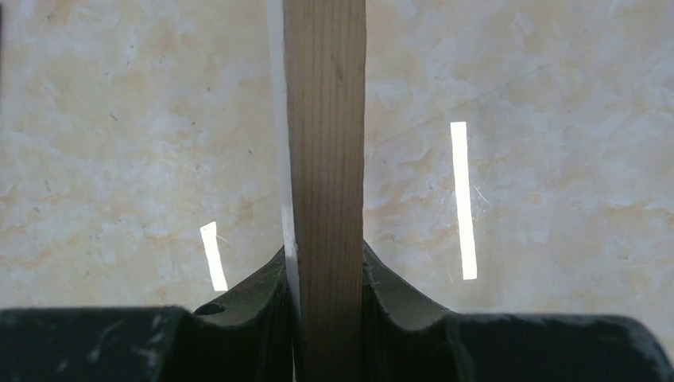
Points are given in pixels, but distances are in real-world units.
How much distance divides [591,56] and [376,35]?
140 mm

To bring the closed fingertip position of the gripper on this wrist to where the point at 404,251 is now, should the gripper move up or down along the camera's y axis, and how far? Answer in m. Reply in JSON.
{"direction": "down", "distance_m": 0.024}

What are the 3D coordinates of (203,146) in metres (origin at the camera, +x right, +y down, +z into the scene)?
(-0.103, -0.036, 0.264)

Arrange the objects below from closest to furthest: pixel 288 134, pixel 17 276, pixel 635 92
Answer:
pixel 288 134, pixel 635 92, pixel 17 276

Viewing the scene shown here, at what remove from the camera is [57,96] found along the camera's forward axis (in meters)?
0.269

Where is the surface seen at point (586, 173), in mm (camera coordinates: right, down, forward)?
(172, -13, 235)

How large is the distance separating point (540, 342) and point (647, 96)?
0.273 m

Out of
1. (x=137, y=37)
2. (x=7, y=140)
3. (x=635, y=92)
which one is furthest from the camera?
(x=7, y=140)

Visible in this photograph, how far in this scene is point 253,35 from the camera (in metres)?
0.241

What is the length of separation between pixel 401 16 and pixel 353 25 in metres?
0.179

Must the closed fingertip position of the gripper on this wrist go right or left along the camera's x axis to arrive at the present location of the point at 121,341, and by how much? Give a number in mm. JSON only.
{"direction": "left", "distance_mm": 16}

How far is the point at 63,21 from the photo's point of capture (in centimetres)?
25.5

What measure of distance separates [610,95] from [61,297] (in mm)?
471

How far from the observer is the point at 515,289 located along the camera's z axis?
10.23 inches

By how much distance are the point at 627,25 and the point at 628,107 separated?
50mm

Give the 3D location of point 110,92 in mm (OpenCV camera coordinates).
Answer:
(-176, -78, 263)

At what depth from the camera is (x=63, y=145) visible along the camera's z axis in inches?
10.94

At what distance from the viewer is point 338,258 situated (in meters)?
0.086

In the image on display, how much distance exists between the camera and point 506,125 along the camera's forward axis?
0.235 meters

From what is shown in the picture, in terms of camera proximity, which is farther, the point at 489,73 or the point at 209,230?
the point at 209,230

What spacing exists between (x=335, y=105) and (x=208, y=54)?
0.212 m

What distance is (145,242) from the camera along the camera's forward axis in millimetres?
289

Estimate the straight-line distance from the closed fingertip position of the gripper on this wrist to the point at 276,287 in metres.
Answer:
0.063

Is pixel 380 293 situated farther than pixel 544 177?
No

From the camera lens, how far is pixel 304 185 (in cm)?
7.8

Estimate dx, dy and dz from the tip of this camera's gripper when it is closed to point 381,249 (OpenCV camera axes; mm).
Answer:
(38, 23, 116)

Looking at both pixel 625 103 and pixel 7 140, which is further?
pixel 7 140
